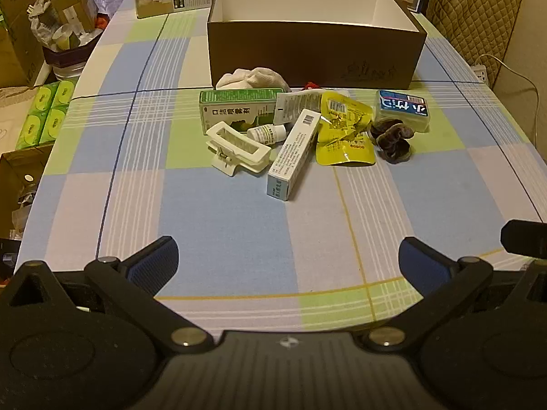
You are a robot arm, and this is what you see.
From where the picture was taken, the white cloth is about 46.0 cm away.
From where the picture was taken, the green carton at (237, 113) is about 44.1 cm away.
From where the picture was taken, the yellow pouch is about 45.3 cm away.
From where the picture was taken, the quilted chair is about 88.0 cm away.
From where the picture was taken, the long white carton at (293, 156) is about 39.4 cm away.
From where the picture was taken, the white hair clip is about 41.1 cm away.
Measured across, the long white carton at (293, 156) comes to 3.3 cm.
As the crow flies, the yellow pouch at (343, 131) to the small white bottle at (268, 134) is 10.1 cm.
